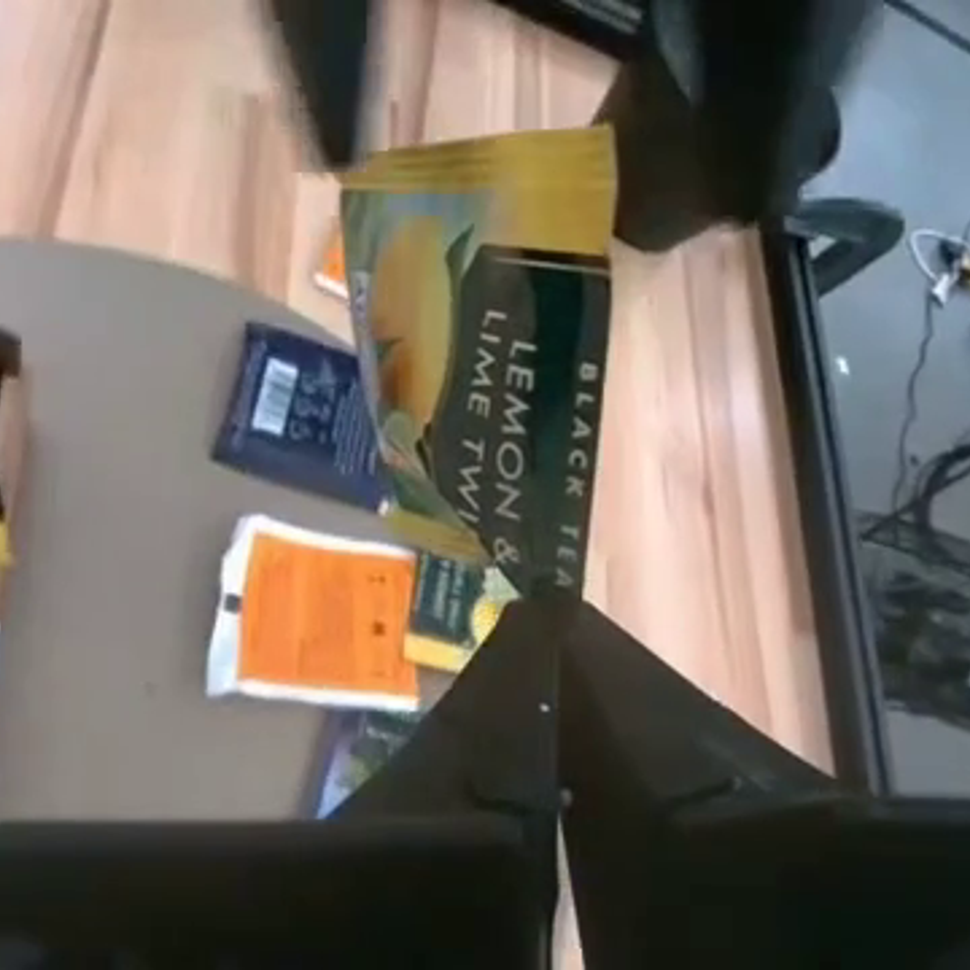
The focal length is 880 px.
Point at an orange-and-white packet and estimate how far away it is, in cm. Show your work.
Position in the image: (308, 631)
Edge pixels: (222, 603), (404, 622)
Size in pixels = √((404 − 222)² + (622 − 603)²) = 183 px
Real size ≈ 7.1 cm
Distance = focal length × real size / size in pixels = 880 × 7.1 / 183 = 34.1 cm
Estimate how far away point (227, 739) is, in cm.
30.3
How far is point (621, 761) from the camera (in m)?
0.070
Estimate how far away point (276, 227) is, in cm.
38.5
